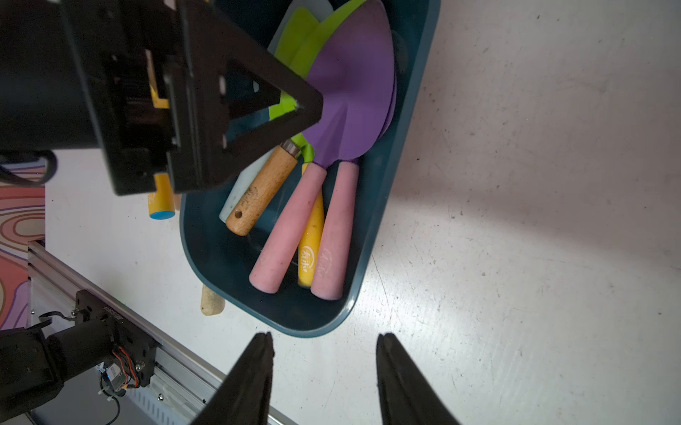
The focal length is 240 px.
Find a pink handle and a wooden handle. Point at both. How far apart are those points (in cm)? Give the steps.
Pink handle: at (270, 267), depth ~ 19.2 cm
Wooden handle: at (282, 161), depth ~ 20.4 cm
Difference across the image ~ 8.2 cm
Depth difference = 20.4 - 19.2 = 1.2 cm
Straight-line distance = sqrt(difference across the image**2 + depth difference**2) = sqrt(8.2**2 + 1.2**2) = 8.3 cm
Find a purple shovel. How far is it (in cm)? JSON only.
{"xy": [351, 74], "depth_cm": 18.5}
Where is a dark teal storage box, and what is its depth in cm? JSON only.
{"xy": [221, 254], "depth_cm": 22.1}
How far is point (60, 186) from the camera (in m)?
0.421
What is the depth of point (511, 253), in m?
0.173
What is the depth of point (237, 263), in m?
0.224
